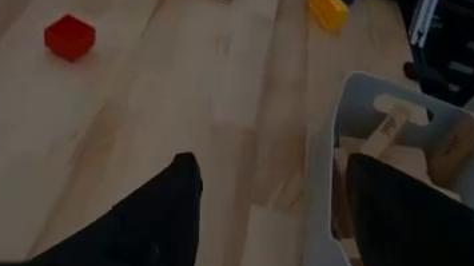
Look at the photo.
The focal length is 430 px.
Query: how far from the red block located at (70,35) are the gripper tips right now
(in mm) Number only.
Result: 328
